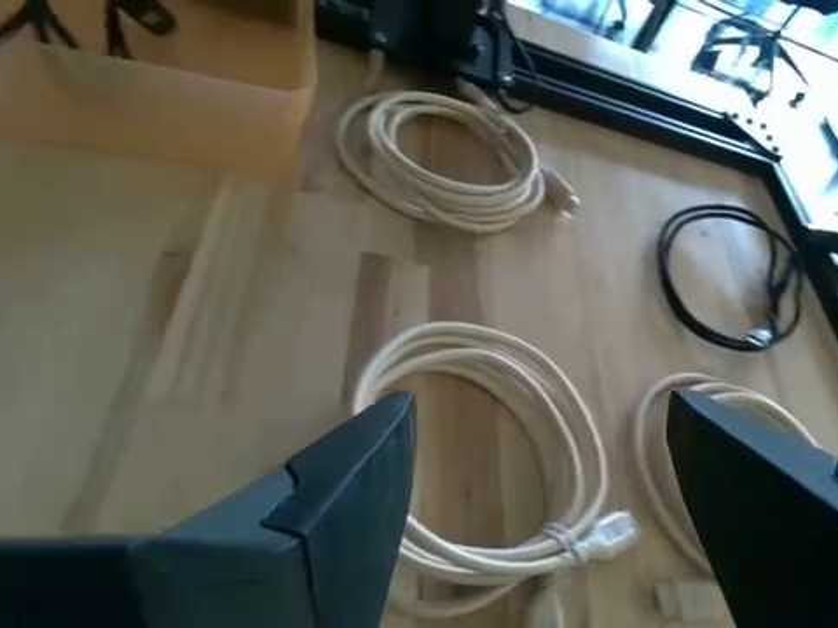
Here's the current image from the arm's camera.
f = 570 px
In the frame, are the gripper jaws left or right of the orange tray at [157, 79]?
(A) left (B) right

B

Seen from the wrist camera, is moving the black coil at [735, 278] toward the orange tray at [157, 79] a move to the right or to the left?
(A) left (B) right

A

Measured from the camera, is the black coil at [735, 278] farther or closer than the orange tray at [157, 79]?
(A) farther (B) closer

A

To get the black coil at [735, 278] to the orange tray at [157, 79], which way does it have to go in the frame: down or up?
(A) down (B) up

B

